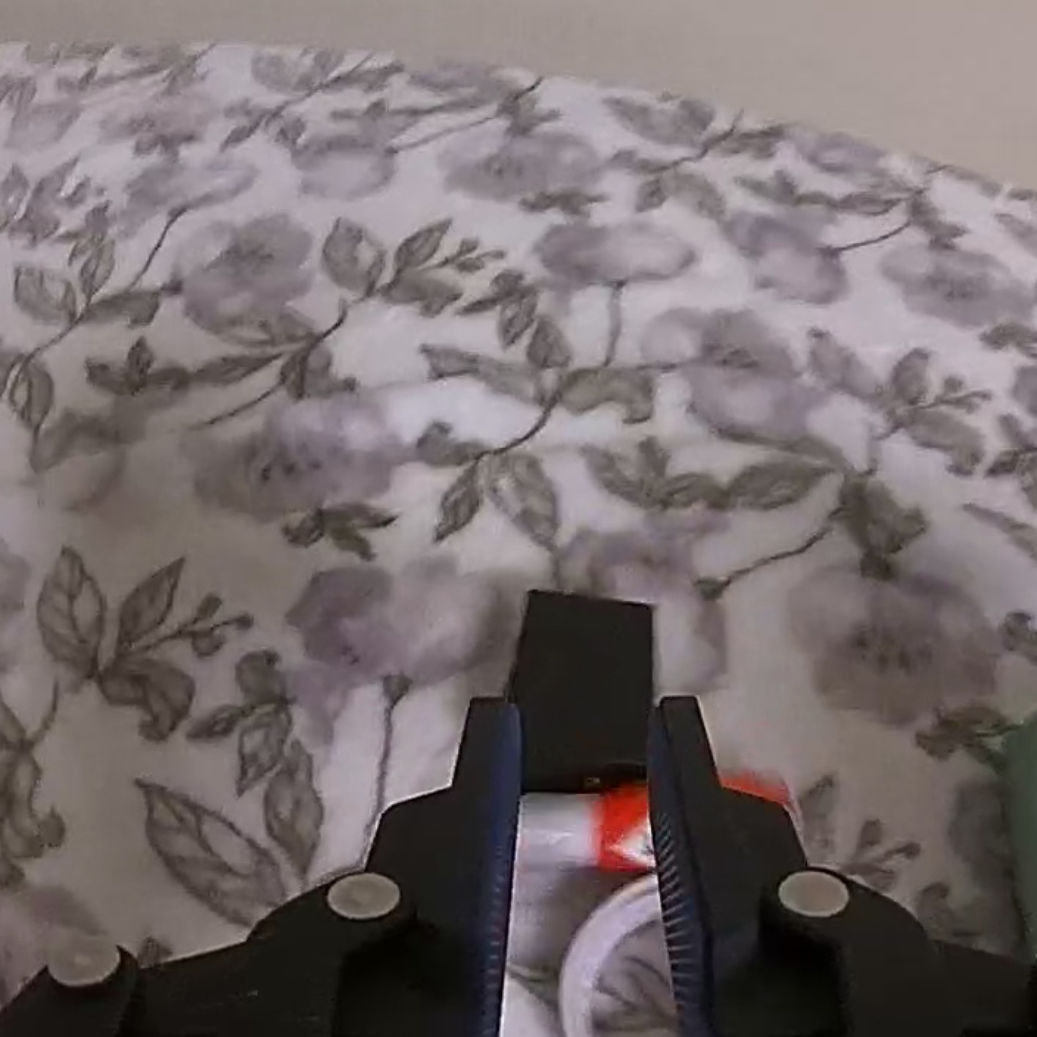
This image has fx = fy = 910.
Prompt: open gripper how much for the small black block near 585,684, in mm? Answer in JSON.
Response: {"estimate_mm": 39}

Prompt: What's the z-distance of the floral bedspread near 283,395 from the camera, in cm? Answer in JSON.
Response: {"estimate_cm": 32.1}

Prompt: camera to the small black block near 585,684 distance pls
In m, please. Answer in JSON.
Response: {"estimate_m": 0.237}

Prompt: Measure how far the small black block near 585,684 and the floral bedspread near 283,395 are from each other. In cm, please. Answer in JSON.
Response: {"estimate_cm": 16.3}

